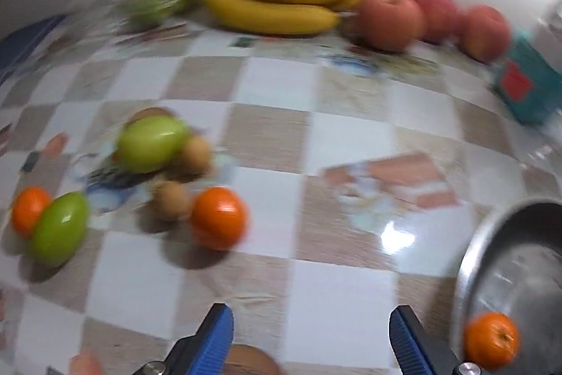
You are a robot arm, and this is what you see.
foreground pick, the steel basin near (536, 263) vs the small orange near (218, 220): small orange
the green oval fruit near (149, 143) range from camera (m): 0.180
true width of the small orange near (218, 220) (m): 0.033
